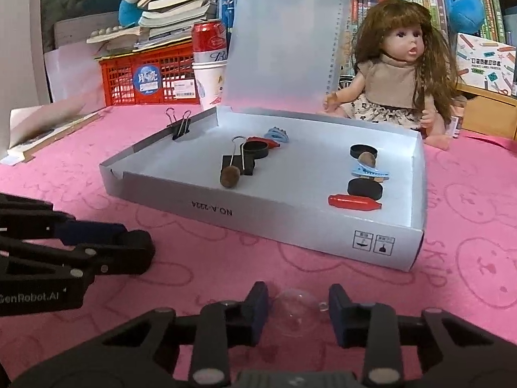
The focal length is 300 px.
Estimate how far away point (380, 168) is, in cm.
32.4
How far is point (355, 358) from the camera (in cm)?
14.4
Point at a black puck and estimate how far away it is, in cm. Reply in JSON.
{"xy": [362, 187], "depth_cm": 27.8}
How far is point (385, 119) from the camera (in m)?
0.47
